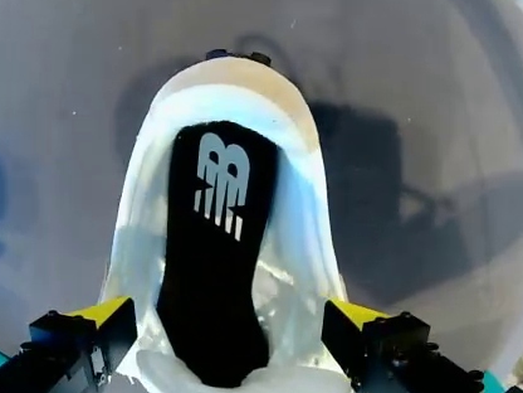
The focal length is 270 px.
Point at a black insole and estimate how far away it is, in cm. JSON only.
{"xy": [223, 173], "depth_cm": 14.4}
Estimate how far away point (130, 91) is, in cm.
17.6
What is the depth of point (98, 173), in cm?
18.9
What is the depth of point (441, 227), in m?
0.19
